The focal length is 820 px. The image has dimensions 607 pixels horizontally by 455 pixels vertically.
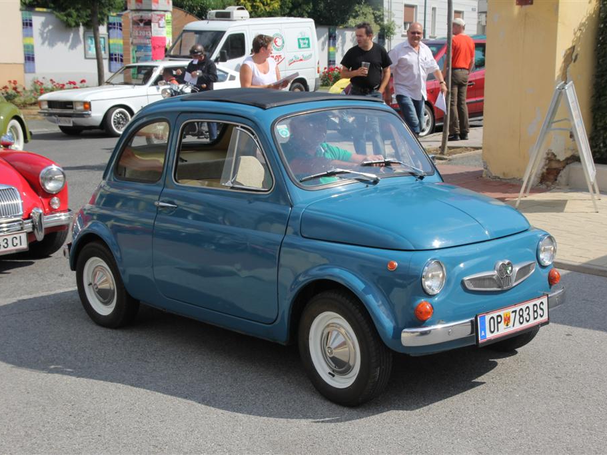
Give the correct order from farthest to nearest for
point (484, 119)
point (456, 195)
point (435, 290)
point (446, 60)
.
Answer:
point (446, 60) > point (484, 119) > point (456, 195) > point (435, 290)

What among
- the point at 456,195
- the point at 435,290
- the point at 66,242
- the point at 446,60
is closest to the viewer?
the point at 435,290

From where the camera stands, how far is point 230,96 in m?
5.46

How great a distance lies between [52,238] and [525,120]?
6.15 meters

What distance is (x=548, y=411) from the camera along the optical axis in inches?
171

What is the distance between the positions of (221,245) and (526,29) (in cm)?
702

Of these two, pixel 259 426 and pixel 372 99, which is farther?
pixel 372 99

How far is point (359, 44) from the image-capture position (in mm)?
10654

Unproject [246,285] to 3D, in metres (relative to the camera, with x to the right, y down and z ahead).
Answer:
(-0.33, 0.34, 4.86)

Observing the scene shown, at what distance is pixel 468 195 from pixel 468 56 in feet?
33.8

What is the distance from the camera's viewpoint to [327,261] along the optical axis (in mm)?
4424

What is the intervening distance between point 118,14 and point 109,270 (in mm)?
30686

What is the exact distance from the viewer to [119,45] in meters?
34.6

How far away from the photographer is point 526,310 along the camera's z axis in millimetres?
4548

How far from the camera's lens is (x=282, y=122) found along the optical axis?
502cm

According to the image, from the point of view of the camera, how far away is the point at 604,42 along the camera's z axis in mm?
10420

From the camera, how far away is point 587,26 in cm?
1045

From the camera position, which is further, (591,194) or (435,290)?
(591,194)

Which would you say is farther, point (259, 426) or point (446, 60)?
point (446, 60)

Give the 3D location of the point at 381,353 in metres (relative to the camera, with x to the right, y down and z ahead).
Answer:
(0.41, 0.66, 4.28)

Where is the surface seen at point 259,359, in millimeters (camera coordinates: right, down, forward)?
(-285, 854, 5317)

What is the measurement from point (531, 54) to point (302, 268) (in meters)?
7.09

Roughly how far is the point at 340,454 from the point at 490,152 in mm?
7958
